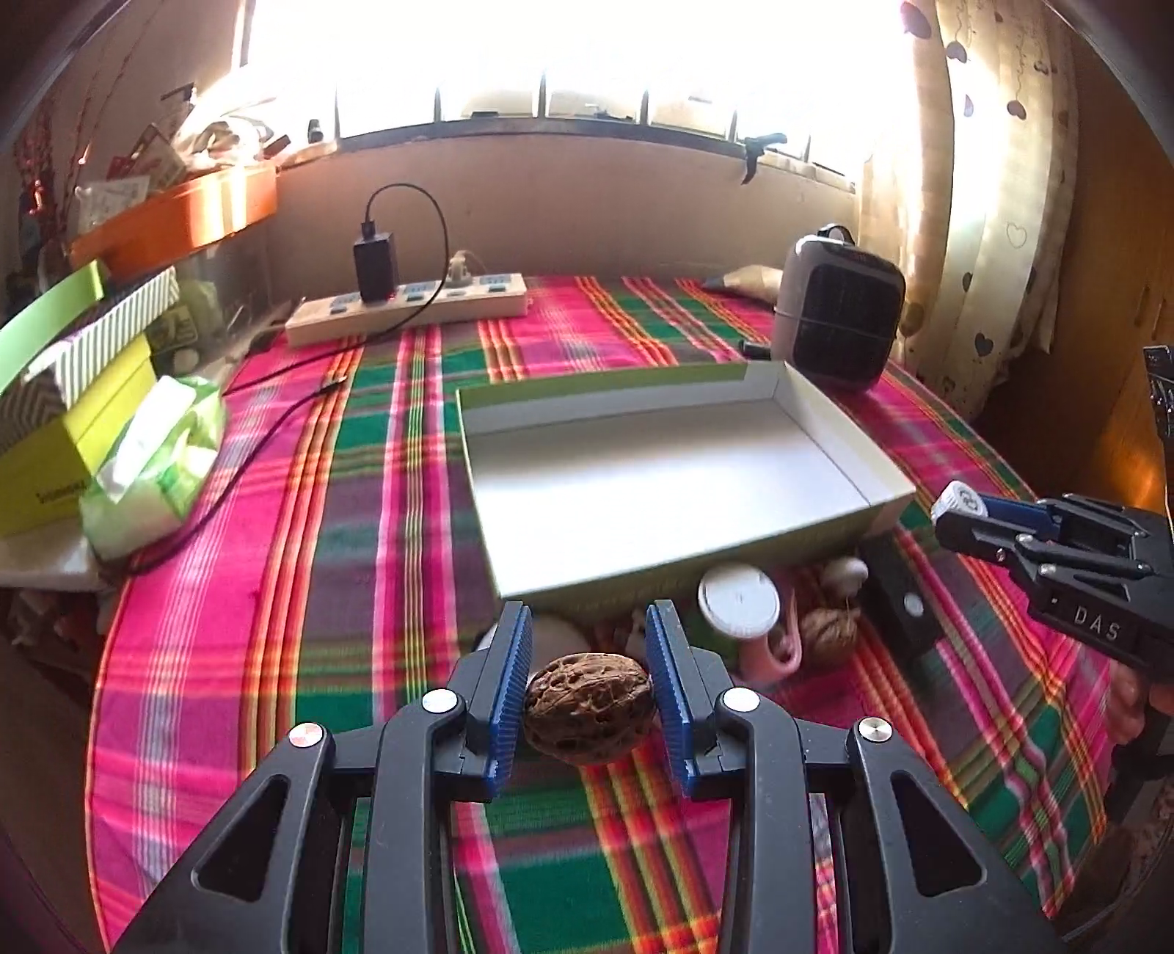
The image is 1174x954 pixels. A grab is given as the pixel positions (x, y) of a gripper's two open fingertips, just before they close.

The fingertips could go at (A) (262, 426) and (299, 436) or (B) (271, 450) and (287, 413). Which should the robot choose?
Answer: A

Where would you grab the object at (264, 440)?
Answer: [[266, 421], [302, 434]]

